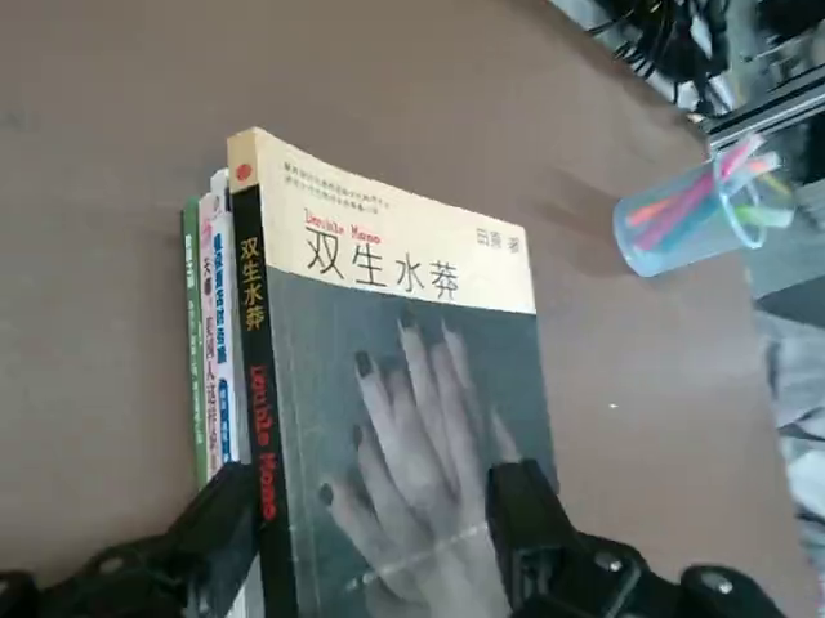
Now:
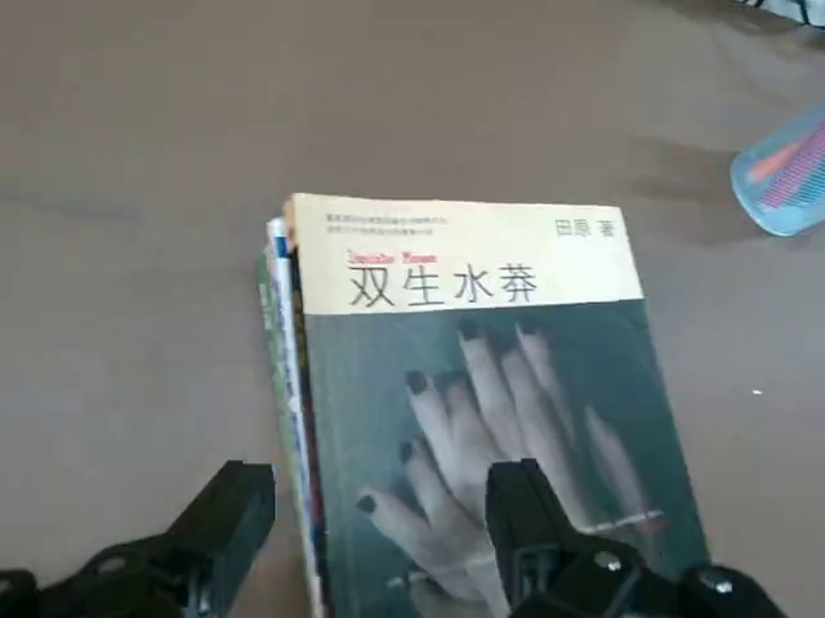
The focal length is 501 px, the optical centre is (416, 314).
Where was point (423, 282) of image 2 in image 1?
[369, 261]
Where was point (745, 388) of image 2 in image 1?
[604, 400]
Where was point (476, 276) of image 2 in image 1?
[412, 266]
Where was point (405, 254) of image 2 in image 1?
[354, 228]
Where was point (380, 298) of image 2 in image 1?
[332, 267]
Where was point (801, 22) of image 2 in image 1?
[672, 101]
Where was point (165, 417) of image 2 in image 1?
[55, 368]
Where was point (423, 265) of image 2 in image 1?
[369, 244]
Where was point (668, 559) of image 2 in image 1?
hidden
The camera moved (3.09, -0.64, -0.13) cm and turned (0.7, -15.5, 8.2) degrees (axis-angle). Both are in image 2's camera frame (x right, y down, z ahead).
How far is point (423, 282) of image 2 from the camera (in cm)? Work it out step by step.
Match in image 1: (369, 261)
Lens distortion: small
Without the rotation = (369, 261) rotated by (-0.7, 15.5, -8.2) degrees = (498, 264)
Shift in x = 498 - 423 = 75 px
Pixels from centre = 498 - 416 = 82 px
Depth = (focal length * move right - pixels from centre * move ahead) / shift = (501 * 3.09 - 82 * (-0.13)) / 75 = (1548.09 - (-10.66)) / 75 = 1558.75 / 75 = 20.8 cm
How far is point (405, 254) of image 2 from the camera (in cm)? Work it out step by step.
Match in image 1: (354, 228)
Lens distortion: small
Without the rotation = (354, 228) rotated by (-0.7, 15.5, -8.2) degrees = (479, 234)
Shift in x = 479 - 405 = 74 px
Pixels from centre = 479 - 416 = 63 px
Depth = (focal length * move right - pixels from centre * move ahead) / shift = (501 * 3.09 - 63 * (-0.13)) / 74 = (1548.09 - (-8.19)) / 74 = 1556.28 / 74 = 21.0 cm
